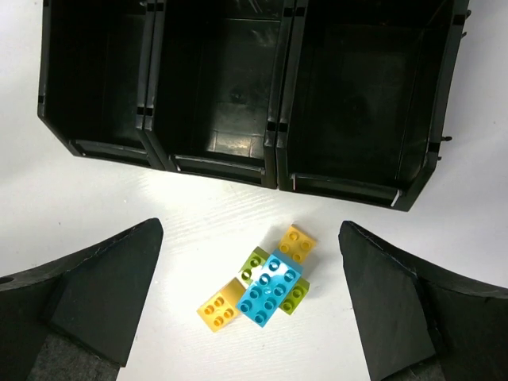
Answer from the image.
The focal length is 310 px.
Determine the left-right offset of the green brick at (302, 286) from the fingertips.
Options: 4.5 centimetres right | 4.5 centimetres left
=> 4.5 centimetres right
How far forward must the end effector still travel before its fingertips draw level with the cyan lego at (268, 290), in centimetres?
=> 2.7 centimetres
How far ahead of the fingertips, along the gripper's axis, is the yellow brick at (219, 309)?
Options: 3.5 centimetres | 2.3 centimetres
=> 3.5 centimetres
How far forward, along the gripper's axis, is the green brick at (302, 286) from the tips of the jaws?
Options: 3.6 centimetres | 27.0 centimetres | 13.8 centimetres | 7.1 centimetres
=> 3.6 centimetres
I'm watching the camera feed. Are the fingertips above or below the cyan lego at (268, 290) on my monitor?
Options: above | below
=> above
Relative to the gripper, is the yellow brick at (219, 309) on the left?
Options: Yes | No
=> Yes
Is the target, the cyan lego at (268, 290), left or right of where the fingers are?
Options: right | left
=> right
